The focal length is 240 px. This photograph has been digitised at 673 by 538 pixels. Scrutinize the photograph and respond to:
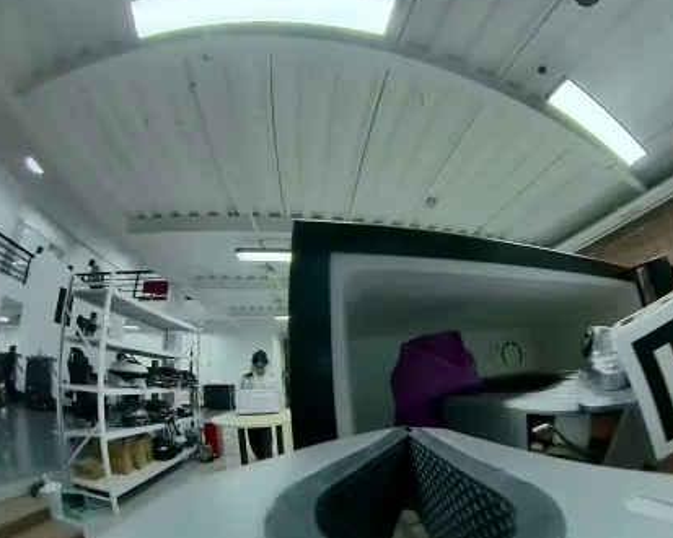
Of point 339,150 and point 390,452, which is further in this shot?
point 339,150

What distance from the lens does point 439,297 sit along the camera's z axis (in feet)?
0.592

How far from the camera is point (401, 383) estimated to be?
6.51 inches

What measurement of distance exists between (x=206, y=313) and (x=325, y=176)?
10.957ft

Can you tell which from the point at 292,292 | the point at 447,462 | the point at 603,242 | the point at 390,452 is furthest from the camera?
the point at 603,242

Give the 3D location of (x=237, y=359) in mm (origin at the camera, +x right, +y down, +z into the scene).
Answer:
(-1727, 1454, 4032)

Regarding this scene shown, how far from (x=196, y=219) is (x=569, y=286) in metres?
3.246

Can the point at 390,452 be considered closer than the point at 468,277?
Yes

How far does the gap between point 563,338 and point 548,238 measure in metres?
3.937

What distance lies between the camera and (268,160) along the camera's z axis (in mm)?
2133

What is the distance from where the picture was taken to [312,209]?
2786 millimetres

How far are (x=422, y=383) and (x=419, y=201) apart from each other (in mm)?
2679

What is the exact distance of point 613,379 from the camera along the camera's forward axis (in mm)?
62

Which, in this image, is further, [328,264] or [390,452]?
[328,264]

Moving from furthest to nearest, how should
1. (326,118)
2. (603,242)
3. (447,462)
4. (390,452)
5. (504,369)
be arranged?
(603,242) → (326,118) → (504,369) → (390,452) → (447,462)

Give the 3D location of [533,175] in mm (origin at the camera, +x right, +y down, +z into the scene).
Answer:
(1881, -1040, 1917)

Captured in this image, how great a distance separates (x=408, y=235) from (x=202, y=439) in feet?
13.298

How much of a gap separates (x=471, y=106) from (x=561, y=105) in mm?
638

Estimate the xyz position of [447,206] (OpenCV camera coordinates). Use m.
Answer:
(1.213, -0.751, 2.590)

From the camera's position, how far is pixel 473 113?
1.527m

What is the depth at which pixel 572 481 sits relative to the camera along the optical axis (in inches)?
1.11

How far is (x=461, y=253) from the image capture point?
149 mm

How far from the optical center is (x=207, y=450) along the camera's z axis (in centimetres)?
268.4
